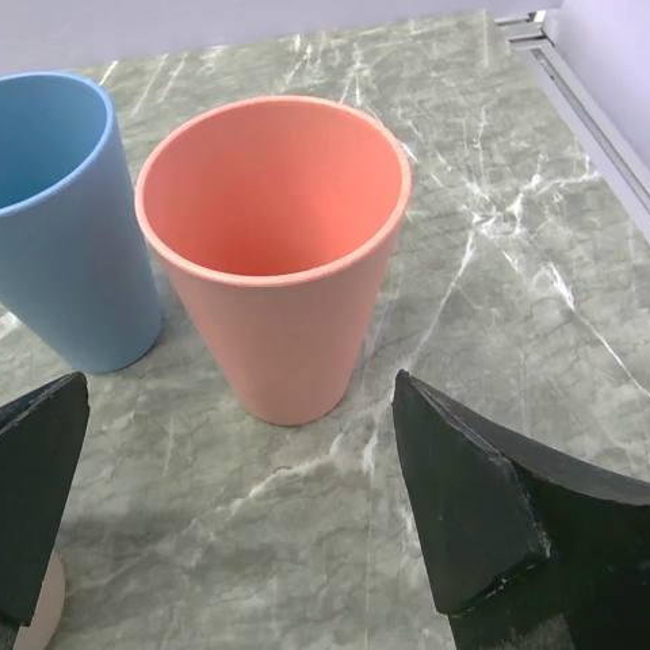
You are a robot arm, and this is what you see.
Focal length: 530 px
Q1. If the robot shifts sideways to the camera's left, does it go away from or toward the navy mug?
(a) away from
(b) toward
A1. b

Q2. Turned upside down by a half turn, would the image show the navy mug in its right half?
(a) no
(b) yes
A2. b

